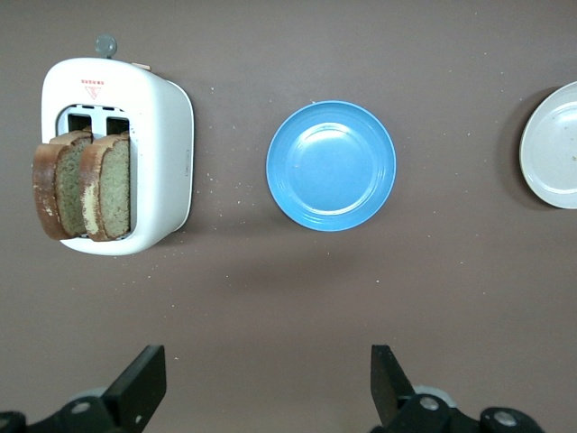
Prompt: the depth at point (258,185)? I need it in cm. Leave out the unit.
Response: 55.9

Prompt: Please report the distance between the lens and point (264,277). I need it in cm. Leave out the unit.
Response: 59.1

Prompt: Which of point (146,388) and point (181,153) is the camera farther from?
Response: point (181,153)

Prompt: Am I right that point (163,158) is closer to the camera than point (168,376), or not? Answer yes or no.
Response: Yes.

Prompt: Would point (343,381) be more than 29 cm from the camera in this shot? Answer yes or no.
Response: Yes.

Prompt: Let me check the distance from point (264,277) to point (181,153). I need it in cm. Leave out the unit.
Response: 24.4

